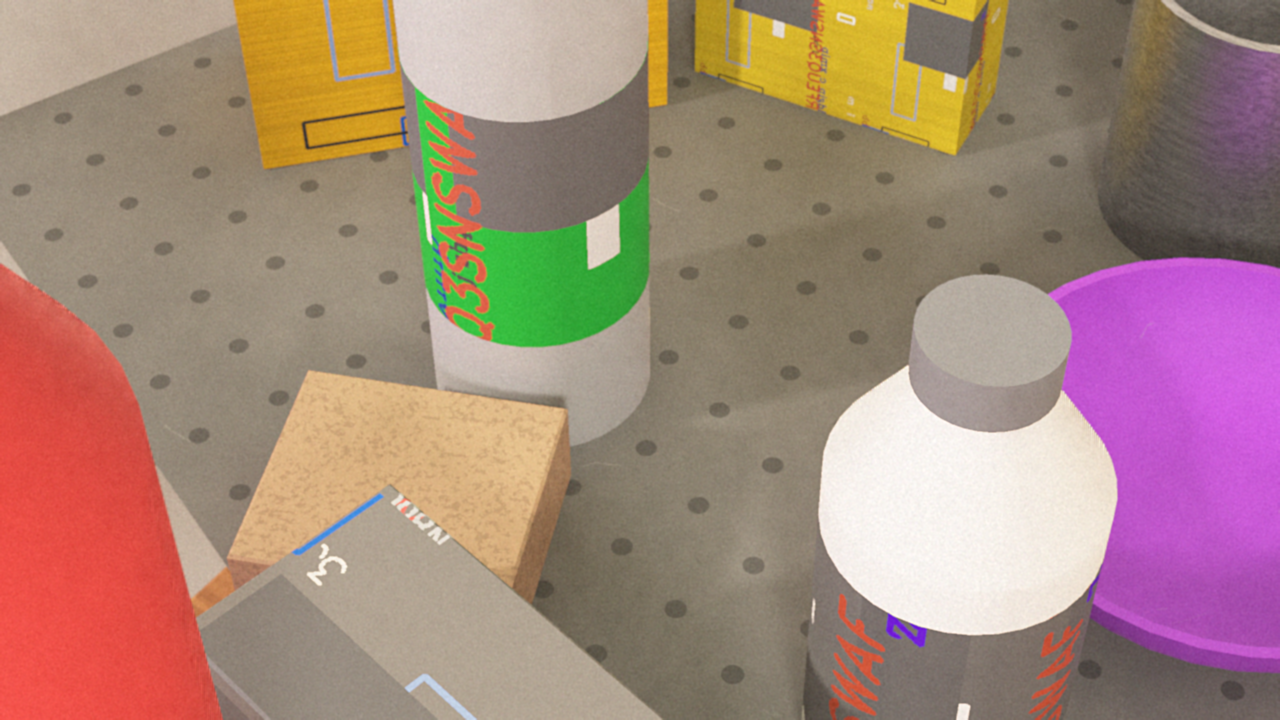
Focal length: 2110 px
Of the spot at pixel (571, 228) and the bottle at (960, 522), the more remote from the camera is the spot at pixel (571, 228).
The distance from the camera to the spot at pixel (219, 558) is 44.2 inches.
The camera is separated from the spot at pixel (921, 612) by 16.7 inches.
